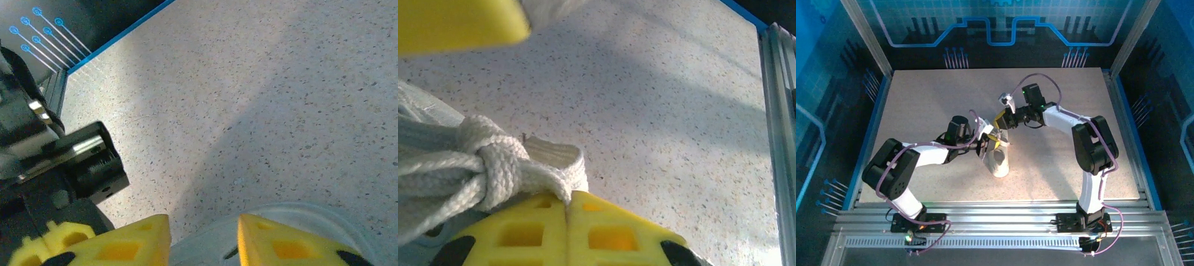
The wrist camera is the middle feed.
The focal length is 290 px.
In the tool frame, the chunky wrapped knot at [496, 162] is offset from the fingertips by 0.019 meters left, 0.021 meters up and 0.004 meters back.
